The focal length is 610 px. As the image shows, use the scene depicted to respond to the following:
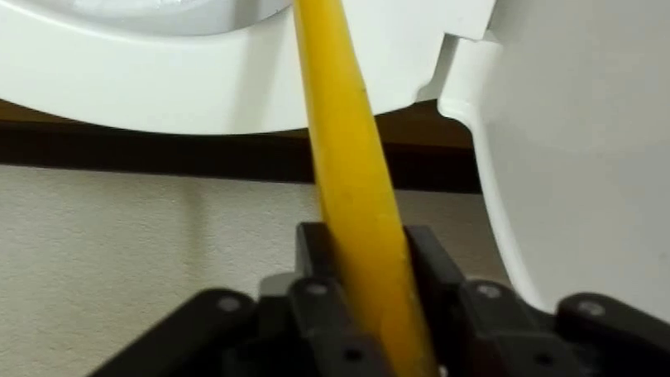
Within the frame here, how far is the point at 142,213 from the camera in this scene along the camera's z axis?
0.77m

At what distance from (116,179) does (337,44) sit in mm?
691

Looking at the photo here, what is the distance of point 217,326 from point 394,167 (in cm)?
82.8

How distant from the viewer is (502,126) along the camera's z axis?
0.38 m

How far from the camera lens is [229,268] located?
28.43 inches

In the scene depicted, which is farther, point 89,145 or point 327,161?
point 89,145

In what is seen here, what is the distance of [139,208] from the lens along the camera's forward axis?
30.55 inches

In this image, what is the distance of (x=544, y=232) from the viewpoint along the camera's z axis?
0.34 metres

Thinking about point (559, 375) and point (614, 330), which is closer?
point (559, 375)

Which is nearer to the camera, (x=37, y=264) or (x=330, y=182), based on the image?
(x=330, y=182)

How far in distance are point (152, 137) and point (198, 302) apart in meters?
0.83

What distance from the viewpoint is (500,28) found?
0.39m

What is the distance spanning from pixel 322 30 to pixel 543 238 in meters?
0.20

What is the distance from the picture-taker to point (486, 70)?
397 millimetres

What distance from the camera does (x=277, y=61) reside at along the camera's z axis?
1.321ft

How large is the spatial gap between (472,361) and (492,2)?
298 mm

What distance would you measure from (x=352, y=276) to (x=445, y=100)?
288mm

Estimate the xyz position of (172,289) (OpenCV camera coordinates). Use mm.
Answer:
(-188, 117, 684)

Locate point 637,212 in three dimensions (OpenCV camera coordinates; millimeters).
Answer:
(132, 11, 286)

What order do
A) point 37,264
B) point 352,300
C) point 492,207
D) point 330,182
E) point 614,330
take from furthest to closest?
point 37,264
point 492,207
point 330,182
point 352,300
point 614,330

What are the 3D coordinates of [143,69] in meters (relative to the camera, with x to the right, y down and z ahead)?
(-0.130, -0.081, 0.401)

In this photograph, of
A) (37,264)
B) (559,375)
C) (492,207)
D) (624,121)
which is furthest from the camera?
(37,264)

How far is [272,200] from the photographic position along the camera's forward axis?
83.0cm
